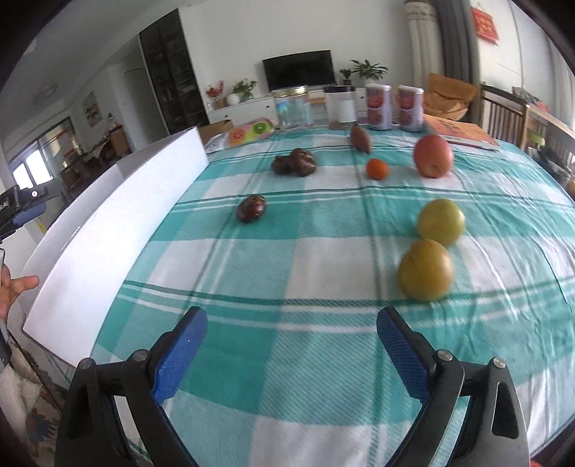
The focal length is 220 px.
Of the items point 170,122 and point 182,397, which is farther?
point 170,122

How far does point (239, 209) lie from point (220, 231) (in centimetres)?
3.7

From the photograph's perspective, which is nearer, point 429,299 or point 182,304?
point 429,299

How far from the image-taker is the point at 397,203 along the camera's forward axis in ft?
0.832

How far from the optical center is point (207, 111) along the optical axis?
2.510 metres

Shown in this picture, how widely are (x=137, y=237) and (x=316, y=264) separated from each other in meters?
0.258

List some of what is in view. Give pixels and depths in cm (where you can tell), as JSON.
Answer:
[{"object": "glass jar", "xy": [291, 107]}, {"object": "single dark brown fruit", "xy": [251, 208], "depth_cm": 25.7}, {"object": "book", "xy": [458, 132], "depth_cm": 37.6}, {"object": "brown pointed fruit", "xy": [360, 139], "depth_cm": 36.6}, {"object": "white-labelled jar", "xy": [341, 107], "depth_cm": 45.5}, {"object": "red apple", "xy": [433, 156], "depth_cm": 25.2}]

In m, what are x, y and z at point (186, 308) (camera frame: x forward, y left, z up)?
(0.197, 0.104, -0.060)

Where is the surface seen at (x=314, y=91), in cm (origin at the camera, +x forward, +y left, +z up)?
(217.7, -27.9, 188.4)

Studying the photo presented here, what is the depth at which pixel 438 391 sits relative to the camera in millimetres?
47

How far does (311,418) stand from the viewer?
0.113m

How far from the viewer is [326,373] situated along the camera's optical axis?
0.135 meters

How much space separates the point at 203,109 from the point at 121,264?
124.71 inches

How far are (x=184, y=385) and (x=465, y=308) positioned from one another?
9.61 inches

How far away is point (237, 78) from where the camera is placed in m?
2.251

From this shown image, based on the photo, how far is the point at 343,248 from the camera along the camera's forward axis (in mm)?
217

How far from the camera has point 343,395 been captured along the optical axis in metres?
0.121

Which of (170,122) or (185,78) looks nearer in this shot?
(185,78)
